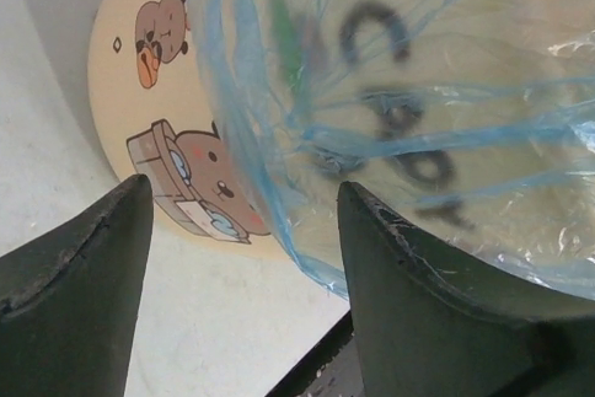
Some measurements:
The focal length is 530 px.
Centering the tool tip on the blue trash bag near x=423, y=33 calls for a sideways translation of 4.6 cm right.
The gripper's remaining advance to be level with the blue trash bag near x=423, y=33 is 2.0 cm.
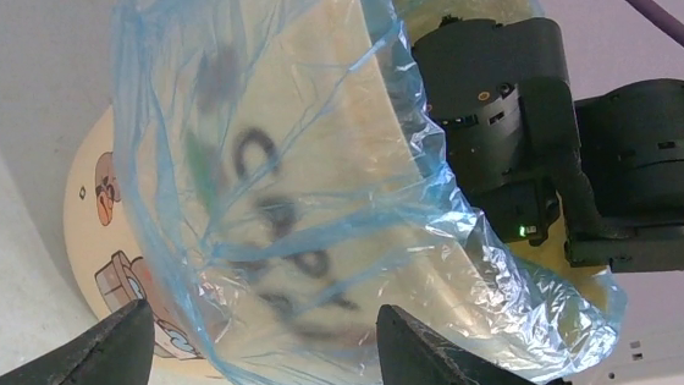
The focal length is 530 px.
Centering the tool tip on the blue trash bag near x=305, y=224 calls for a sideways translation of 1.4 cm right.
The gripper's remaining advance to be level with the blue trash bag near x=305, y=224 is 2.9 cm.
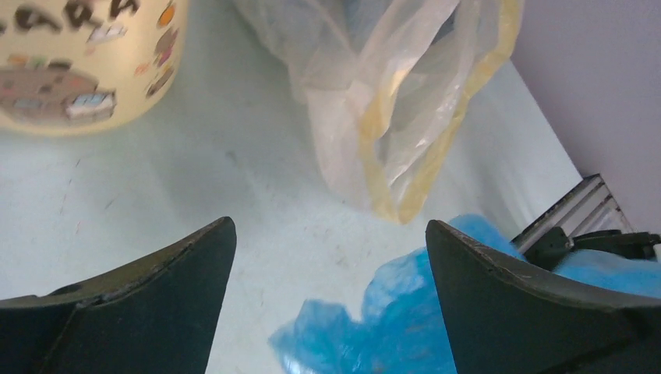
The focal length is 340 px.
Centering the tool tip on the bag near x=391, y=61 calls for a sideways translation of 5.9 cm right.
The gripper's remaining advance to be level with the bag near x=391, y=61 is 21.6 cm.
